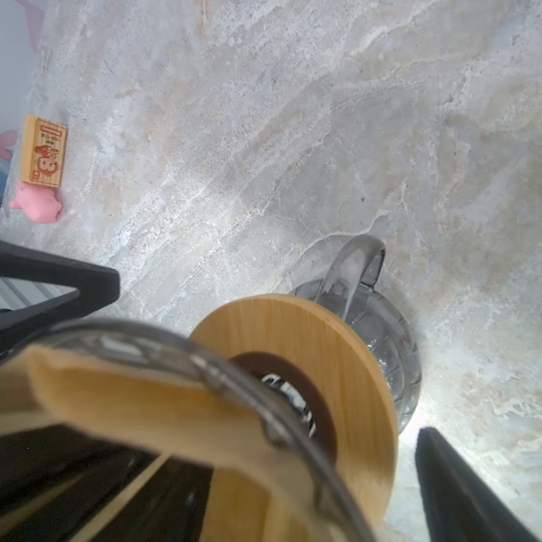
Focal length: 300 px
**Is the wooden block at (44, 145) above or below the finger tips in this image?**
Above

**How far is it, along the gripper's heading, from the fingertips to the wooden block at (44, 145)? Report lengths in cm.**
Around 27 centimeters

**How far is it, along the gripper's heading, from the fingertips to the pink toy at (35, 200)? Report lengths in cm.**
Around 25 centimeters

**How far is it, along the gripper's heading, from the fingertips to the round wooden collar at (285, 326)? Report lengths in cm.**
Around 3 centimeters

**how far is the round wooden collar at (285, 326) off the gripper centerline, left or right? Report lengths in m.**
Left: 0.01 meters

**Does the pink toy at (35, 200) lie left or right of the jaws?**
Left

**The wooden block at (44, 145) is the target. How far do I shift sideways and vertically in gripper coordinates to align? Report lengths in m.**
Left: 0.27 meters, up: 0.06 meters

